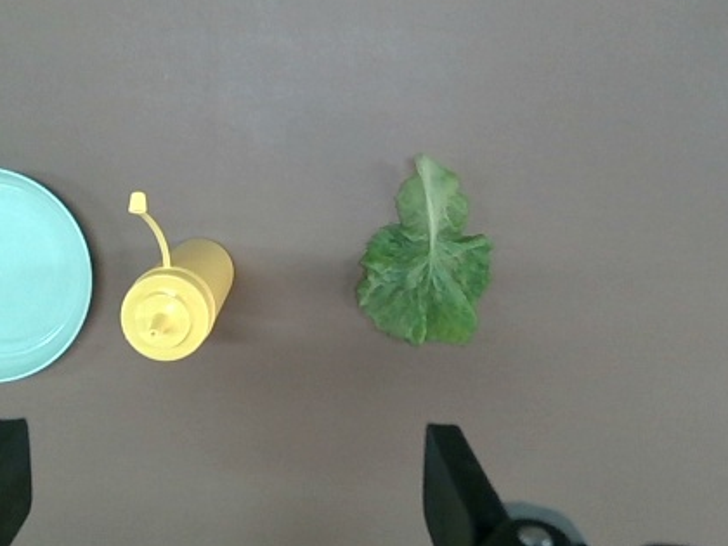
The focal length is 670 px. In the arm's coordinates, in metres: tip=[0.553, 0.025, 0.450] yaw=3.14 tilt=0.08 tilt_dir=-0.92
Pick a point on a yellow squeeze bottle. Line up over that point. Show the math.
Yellow squeeze bottle: pixel (172, 307)
Where the gripper would land: (285, 234)
Error right in the image ≈ -0.071 m
Error up in the image ≈ -0.029 m
Image right, in the arm's axes = (cos(yaw), sin(yaw)) = (cos(3.14), sin(3.14)) = (-1.000, 0.002)
Image up, in the arm's axes = (-sin(yaw), cos(yaw)) = (-0.002, -1.000)
Move = error right * image right + error up * image up = -0.071 * (-1.000, 0.002) + (-0.029) * (-0.002, -1.000) = (0.071, 0.029) m
Target = tip + move = (0.553, 0.025) + (0.071, 0.029) = (0.624, 0.054) m
Length of the move = sqrt(0.071^2 + 0.029^2) = 0.077 m
Lined up to begin with (within 0.02 m)? 0.077 >= 0.02, so no
